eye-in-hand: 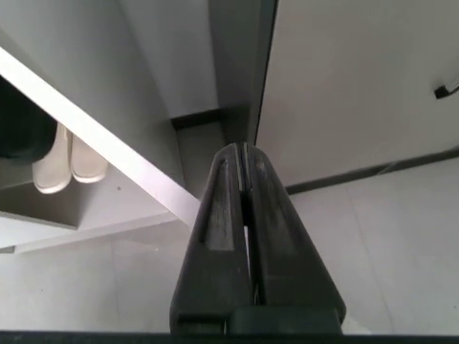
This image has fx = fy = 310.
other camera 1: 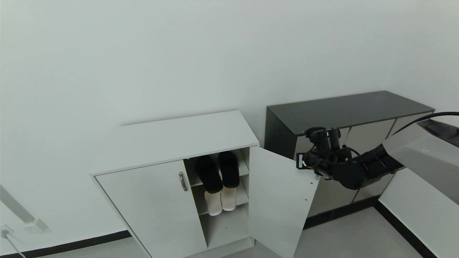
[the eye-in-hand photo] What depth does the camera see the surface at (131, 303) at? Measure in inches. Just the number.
38.3

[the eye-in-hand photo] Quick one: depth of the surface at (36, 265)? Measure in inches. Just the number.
40.3

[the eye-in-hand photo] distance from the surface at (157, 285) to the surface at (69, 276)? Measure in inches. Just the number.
11.7

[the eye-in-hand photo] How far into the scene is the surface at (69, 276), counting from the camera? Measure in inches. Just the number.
39.4

